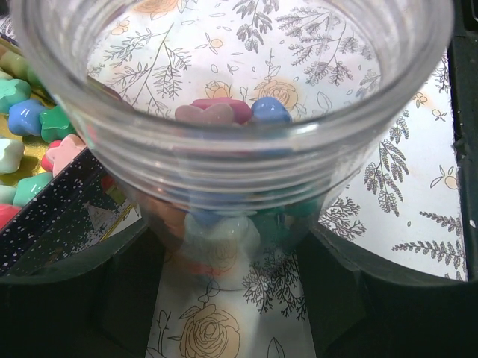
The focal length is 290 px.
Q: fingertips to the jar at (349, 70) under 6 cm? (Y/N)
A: N
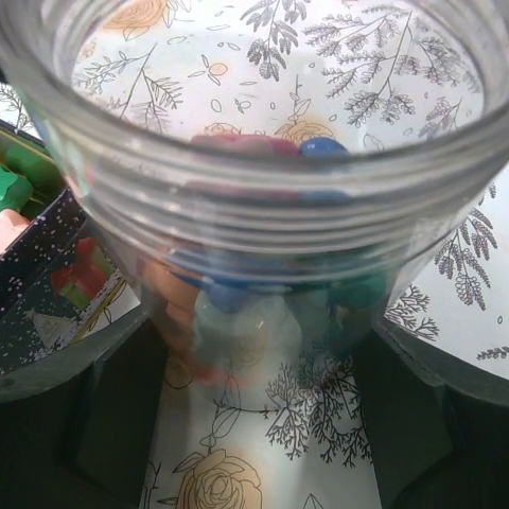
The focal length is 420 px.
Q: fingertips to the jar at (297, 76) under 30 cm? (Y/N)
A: Y
